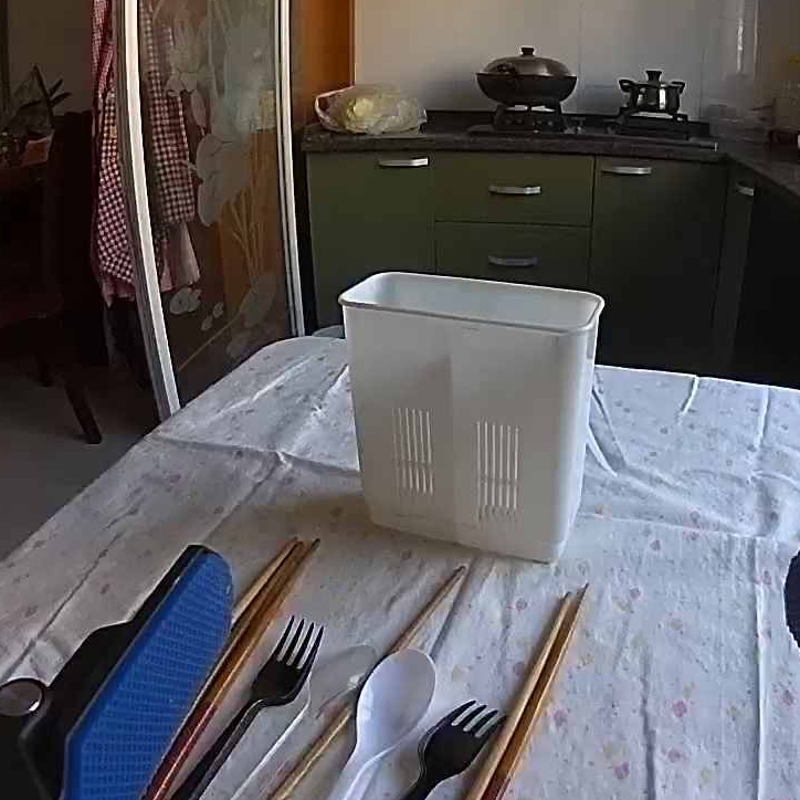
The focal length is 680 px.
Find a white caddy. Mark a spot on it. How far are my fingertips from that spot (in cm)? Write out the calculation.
Where the fingertips would meet: at (506, 556), depth ≈ 12.9 cm
White caddy: at (472, 400), depth ≈ 37.8 cm
Forward = object depth − fingertip depth = 37.8 − 12.9 = 24.9 cm
Right of the fingertips ≈ -1.7 cm
Down from the fingertips ≈ -1.9 cm
Straight-line distance = √(forward² + right² + down²) = √(24.9² + (-1.7)² + (-1.9)²) = 25.0 cm
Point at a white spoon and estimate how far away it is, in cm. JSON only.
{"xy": [351, 766], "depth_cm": 27.5}
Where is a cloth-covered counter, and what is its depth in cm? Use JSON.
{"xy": [727, 743], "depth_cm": 28.7}
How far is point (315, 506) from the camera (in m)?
0.464
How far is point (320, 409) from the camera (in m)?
0.595
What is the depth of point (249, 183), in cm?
168.1
